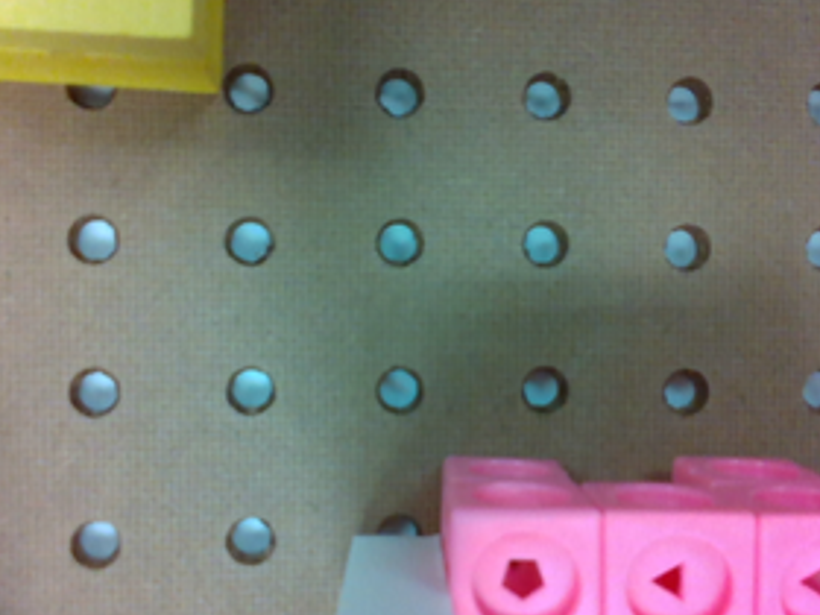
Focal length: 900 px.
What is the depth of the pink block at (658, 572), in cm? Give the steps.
Actual span: about 2.0 cm
Endpoints: (604, 572), (754, 572)
Apparent span = 754 - 604 = 150 px
Depth = focal length * actual span / apparent span = 900 * 2.0 / 150 = 12.0 cm
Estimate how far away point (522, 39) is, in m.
0.155
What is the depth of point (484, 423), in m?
0.157
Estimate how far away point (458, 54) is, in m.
0.154
